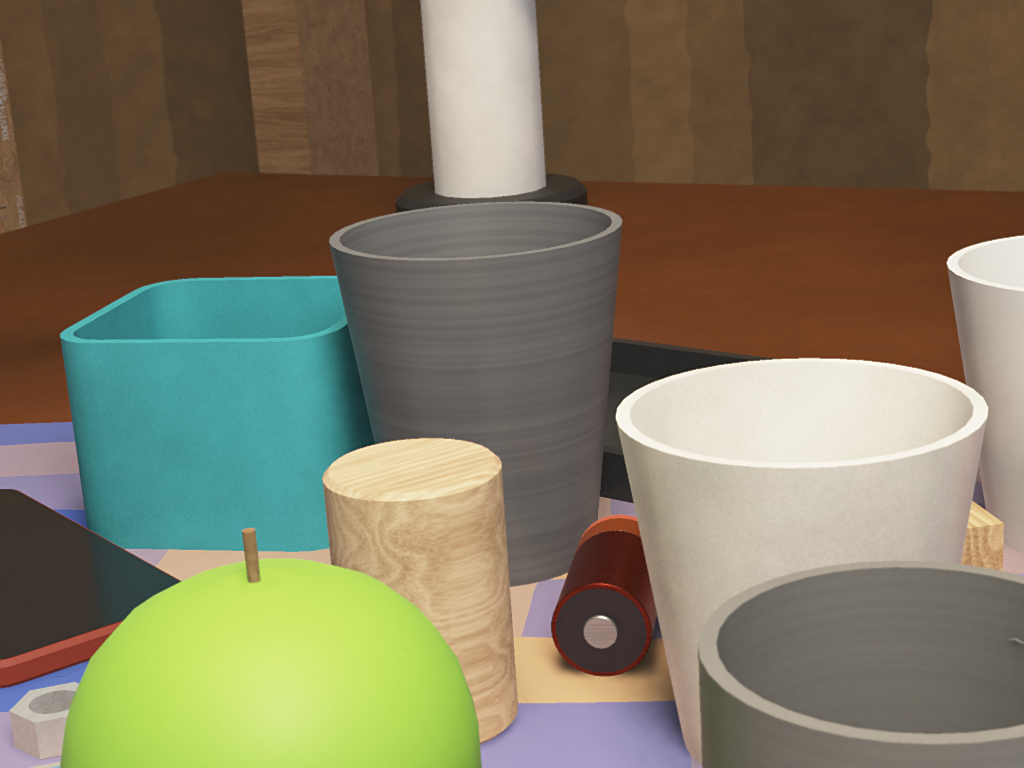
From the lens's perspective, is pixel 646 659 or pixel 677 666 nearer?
pixel 677 666

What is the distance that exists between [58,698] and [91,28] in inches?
112.08

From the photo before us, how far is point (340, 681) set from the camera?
30.6 centimetres

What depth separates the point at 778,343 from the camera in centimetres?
74.9

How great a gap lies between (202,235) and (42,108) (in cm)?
221.9

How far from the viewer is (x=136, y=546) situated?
55.6 cm

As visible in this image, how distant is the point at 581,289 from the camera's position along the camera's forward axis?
48.3 cm

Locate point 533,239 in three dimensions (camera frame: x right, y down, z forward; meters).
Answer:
(0.007, -0.045, 0.544)

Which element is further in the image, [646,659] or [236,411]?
[236,411]

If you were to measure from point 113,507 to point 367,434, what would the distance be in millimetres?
84

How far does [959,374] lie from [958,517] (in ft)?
1.08

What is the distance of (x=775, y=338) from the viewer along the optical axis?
758 mm

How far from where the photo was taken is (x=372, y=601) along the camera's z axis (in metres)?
0.33

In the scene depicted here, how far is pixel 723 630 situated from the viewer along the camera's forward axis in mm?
287

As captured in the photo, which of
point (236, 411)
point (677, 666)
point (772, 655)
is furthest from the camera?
point (236, 411)

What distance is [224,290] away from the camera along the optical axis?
2.028ft

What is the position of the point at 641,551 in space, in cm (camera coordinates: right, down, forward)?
(3.5, 4.5, 46.5)
